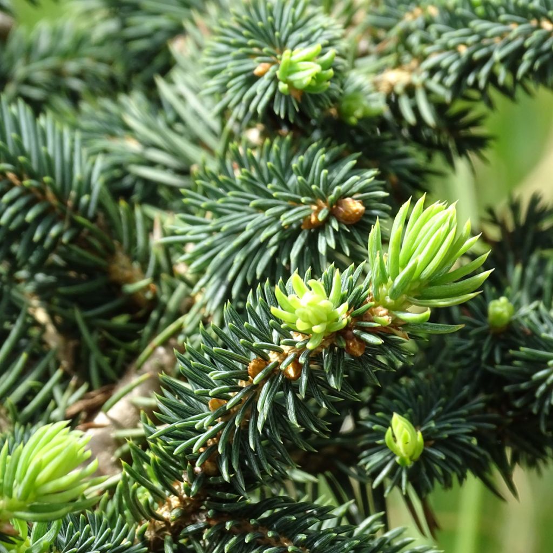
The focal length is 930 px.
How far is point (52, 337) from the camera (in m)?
0.167
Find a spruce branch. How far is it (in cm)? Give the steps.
Pixel: (277, 216)
Endpoints: (170, 240), (378, 183)
Span in pixels = √((378 − 170)² + (240 − 183)²) = 216 px
Real span ≈ 3.3 cm
Depth = focal length × real span / span in pixels = 930 × 3.3 / 216 = 14.2 cm
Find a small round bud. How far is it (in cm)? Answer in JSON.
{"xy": [312, 308], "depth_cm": 11.4}
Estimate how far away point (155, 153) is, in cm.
17.7
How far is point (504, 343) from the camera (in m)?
0.153
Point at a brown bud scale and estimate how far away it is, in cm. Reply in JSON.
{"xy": [348, 210], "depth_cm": 13.7}
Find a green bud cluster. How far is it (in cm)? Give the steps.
Pixel: (423, 261)
Endpoints: (387, 308), (456, 210)
Span in pixels = √((456 − 387)² + (308 − 210)²) = 120 px
Real span ≈ 1.5 cm
Depth = focal length × real span / span in pixels = 930 × 1.5 / 120 = 11.6 cm
